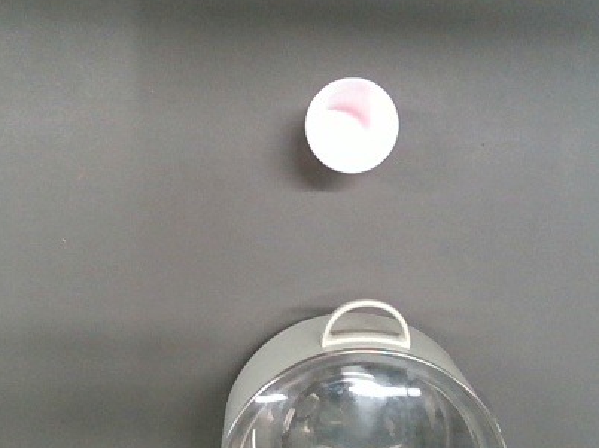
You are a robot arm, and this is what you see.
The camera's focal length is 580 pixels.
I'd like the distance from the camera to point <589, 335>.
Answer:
59.7 centimeters.
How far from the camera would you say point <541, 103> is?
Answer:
57.7 centimeters.
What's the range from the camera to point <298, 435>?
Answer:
55.9 centimeters.
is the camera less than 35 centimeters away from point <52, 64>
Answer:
Nope.
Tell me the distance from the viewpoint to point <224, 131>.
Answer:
56.3 centimeters.
